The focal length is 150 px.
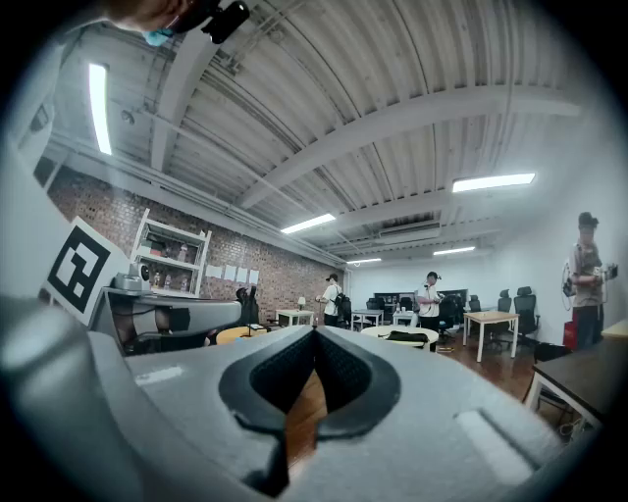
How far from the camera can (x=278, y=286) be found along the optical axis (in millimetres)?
3698

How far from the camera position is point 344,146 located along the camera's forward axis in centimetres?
135.2

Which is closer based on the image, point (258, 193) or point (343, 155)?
point (343, 155)

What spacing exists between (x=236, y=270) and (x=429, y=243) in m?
5.859

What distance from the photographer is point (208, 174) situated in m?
2.072

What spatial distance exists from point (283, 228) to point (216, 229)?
4.439 feet

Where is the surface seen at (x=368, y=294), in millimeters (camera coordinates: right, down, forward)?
(2198, 1774, 5891)

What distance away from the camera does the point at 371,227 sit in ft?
12.548

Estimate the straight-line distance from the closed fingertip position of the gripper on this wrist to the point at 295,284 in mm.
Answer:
4245

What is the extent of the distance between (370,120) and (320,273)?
4.658 m

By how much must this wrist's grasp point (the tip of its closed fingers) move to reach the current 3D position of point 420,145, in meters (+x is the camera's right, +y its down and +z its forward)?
(1.333, -1.410, 1.302)

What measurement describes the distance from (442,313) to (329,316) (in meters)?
3.359

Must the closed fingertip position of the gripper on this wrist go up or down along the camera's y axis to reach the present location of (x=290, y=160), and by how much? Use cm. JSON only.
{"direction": "up", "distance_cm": 128.9}

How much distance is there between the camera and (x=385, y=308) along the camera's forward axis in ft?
17.968

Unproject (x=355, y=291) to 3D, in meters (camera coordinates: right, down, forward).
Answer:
(1.729, 1.714, 6.212)

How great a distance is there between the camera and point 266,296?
11.052 ft

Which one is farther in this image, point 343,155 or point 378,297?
point 378,297

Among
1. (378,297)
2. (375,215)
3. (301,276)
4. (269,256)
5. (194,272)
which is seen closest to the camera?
(194,272)

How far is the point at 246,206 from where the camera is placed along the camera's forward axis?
8.500ft

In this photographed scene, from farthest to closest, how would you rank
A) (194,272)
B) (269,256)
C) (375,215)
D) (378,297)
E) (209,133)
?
(378,297)
(269,256)
(375,215)
(194,272)
(209,133)

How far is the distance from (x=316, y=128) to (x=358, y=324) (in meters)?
5.780

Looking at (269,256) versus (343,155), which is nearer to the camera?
(343,155)

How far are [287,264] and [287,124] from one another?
10.680 ft

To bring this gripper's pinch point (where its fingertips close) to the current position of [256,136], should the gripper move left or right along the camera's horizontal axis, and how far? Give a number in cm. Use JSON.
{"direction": "left", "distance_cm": 74.0}

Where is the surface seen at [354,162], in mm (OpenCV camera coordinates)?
(551, -1279, 1881)

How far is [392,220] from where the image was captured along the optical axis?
3322 millimetres

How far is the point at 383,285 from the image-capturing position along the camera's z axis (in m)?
5.553
